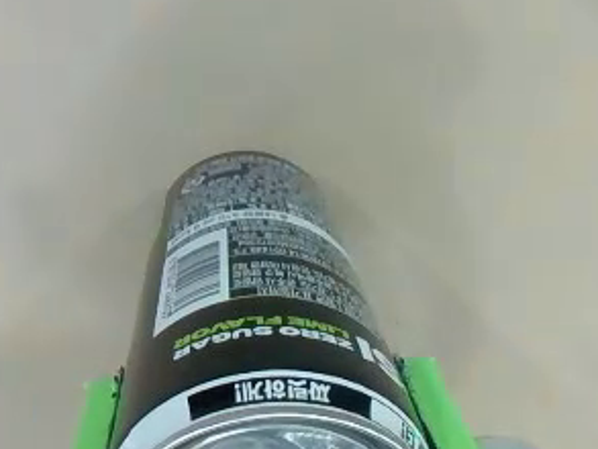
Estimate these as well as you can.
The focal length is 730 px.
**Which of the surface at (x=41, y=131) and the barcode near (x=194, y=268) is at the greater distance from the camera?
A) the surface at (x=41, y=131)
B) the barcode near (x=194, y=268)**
A

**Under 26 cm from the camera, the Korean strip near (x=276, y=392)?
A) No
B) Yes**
B

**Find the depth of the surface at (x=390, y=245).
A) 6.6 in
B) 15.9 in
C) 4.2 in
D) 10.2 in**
D

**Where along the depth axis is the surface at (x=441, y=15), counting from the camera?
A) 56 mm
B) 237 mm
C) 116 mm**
B

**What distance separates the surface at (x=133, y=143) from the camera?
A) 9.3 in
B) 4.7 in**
A

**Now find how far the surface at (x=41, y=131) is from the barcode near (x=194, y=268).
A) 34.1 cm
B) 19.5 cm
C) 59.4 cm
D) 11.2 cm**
D

